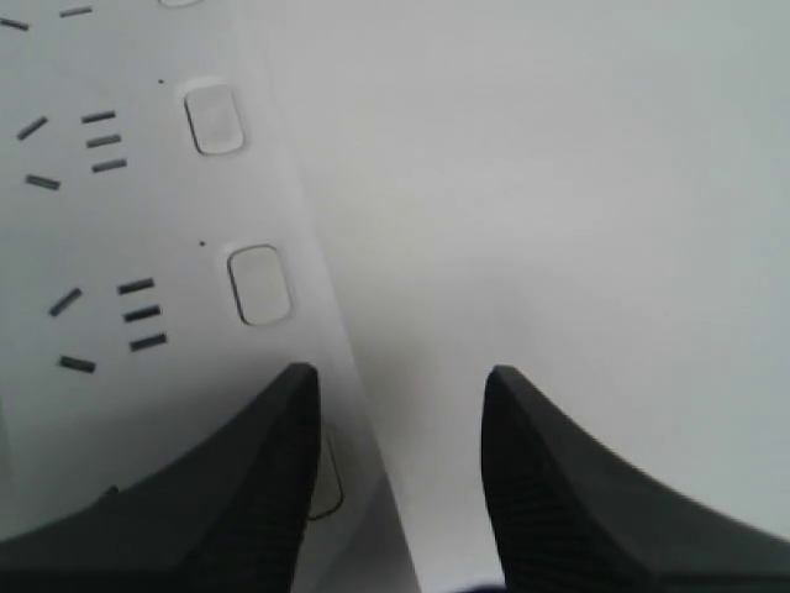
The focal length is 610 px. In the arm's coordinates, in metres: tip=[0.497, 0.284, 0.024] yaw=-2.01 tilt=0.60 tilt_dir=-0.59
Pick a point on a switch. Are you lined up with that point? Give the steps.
Switch: pixel (327, 475)
Spot straight below the gripper: (380, 435)
Error right in the image ~ -0.013 m
Error up in the image ~ -0.007 m
Image right, in the arm's axes = (cos(yaw), sin(yaw)) = (cos(-2.01), sin(-2.01)) = (-0.425, -0.905)
Image up, in the arm's axes = (-sin(yaw), cos(yaw)) = (0.905, -0.425)
Move = error right * image right + error up * image up = -0.013 * (-0.425, -0.905) + (-0.007) * (0.905, -0.425) = (-0.001, 0.015) m
Goal = tip + move = (0.497, 0.284) + (-0.001, 0.015) = (0.496, 0.299) m
Distance to move = sqrt((-0.001)**2 + 0.015**2) = 0.015 m
Lined up (within 0.02 m)? 0.015 < 0.02, so yes
